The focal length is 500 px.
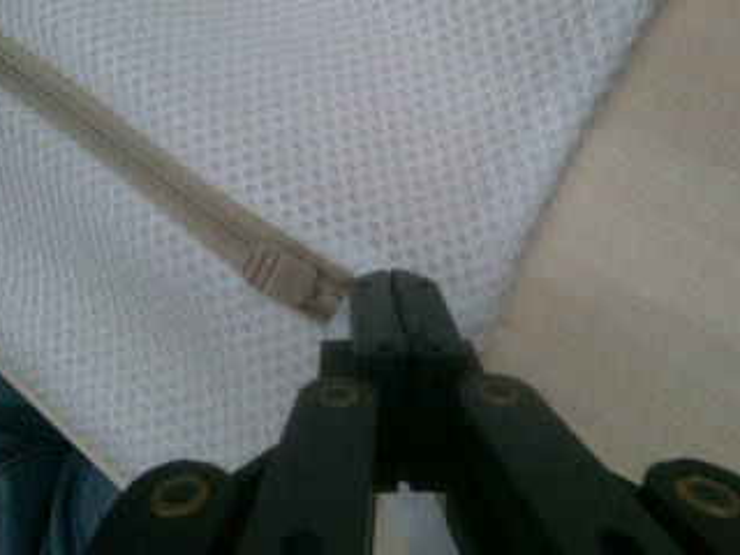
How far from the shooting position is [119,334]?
0.142m

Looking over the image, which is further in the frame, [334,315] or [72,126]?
[72,126]

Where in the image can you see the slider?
[290,278]

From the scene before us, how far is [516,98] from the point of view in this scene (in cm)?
12.3

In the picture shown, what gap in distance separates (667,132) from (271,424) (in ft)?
0.367

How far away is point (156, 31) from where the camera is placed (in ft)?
0.492

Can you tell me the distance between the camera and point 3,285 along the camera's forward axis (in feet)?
0.510

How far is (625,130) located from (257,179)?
0.091 metres

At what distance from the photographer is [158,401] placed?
131 mm

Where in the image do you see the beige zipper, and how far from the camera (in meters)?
(109,156), 0.146 meters

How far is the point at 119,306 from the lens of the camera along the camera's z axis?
0.143 m

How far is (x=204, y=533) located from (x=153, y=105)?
13.2 cm

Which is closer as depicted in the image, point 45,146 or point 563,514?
point 563,514

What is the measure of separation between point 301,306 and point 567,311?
61 millimetres

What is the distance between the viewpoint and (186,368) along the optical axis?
0.432 ft

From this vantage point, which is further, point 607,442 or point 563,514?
point 607,442

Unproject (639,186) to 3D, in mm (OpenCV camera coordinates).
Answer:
(61, -21, 117)

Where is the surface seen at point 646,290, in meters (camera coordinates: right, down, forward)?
(0.061, 0.003, 0.115)

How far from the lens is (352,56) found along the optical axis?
0.445 feet
